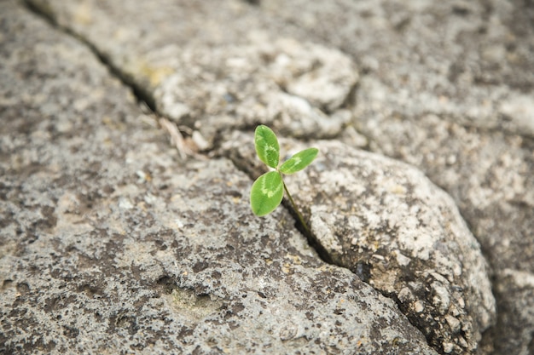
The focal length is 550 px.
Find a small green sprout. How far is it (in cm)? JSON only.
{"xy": [274, 179], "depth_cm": 20.6}
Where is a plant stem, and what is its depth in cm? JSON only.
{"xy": [296, 209], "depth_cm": 21.5}
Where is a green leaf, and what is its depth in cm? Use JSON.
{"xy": [266, 193], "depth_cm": 20.2}
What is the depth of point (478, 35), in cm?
29.6
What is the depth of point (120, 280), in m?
0.200
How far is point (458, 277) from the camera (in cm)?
20.9
